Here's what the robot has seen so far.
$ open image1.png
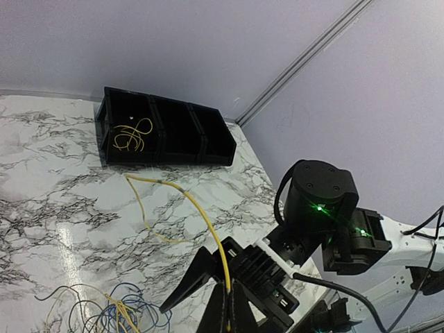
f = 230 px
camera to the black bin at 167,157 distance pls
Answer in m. 0.520
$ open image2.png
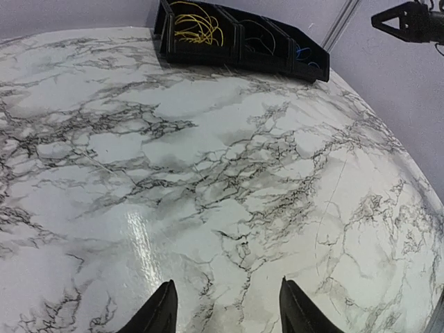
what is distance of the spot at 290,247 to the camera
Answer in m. 0.215
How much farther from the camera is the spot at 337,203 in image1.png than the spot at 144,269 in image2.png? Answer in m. 0.040
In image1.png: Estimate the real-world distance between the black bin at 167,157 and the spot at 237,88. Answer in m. 0.409
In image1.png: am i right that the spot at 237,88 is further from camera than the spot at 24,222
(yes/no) Yes.
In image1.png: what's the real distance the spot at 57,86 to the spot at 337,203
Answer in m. 0.625
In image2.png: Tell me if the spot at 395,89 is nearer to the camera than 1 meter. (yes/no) Yes.
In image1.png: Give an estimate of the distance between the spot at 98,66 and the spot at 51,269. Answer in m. 0.455
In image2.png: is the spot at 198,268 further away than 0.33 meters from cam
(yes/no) No.
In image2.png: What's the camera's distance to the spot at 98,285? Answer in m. 0.140
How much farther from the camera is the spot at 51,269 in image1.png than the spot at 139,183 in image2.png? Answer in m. 0.067
